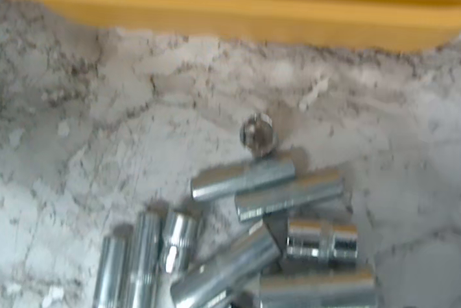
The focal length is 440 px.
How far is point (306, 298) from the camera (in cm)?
18.3
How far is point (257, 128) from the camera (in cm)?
20.3
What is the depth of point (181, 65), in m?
0.219
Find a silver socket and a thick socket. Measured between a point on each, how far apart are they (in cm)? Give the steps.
Silver socket: at (321, 185), depth ≈ 19.4 cm
Thick socket: at (218, 277), depth ≈ 18.6 cm
Gap across the image ≈ 5.7 cm
Depth gap = 19.4 − 18.6 = 0.8 cm
Total distance = √(gap across the image² + depth gap²) = √(5.7² + 0.8²) = 5.8 cm
